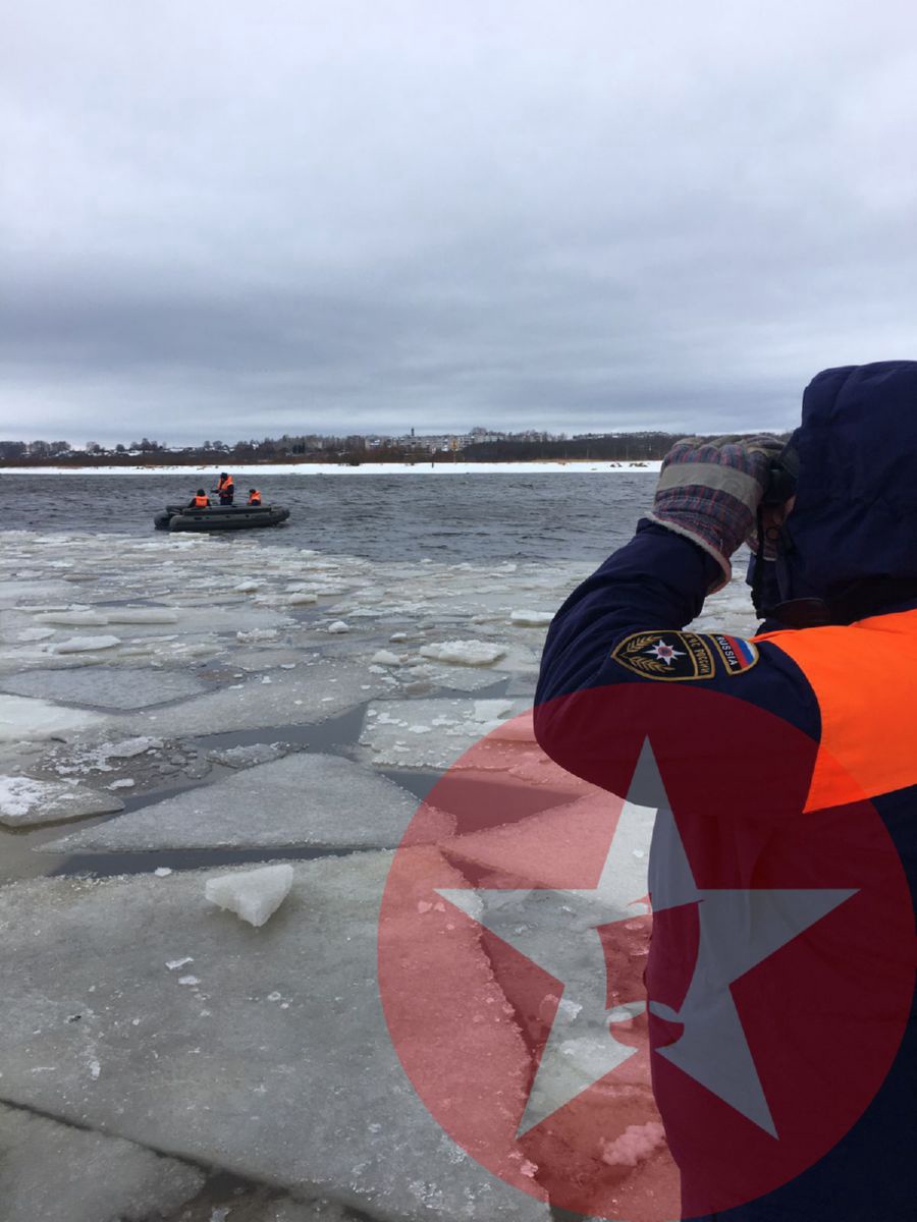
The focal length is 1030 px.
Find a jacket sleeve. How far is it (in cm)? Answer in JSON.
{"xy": [665, 611], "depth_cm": 94.5}
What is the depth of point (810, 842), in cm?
85.9
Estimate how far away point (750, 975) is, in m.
0.929
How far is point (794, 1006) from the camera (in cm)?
90.6
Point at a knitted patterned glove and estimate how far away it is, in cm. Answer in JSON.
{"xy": [714, 493], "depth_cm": 96.9}
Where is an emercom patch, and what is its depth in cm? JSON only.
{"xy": [684, 655], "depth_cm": 86.6}
